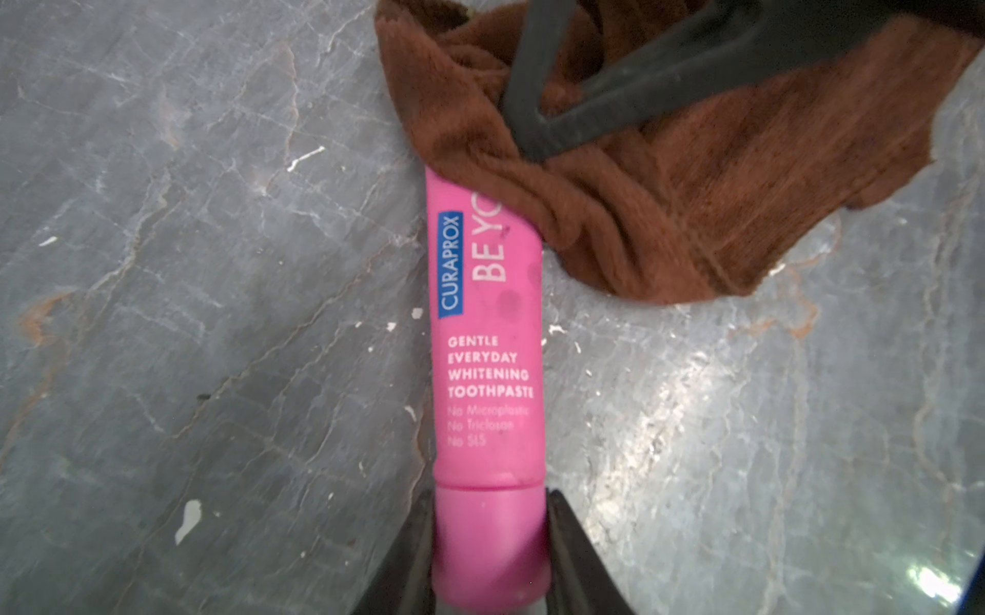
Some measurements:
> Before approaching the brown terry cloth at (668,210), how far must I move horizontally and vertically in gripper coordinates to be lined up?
Right 5.5 centimeters / up 6.6 centimeters.
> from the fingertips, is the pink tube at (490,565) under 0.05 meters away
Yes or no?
Yes.
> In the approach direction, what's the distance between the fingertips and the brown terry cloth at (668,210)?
4.6 centimeters.
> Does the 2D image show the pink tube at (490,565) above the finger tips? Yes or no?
No.
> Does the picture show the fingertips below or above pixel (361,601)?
Above.
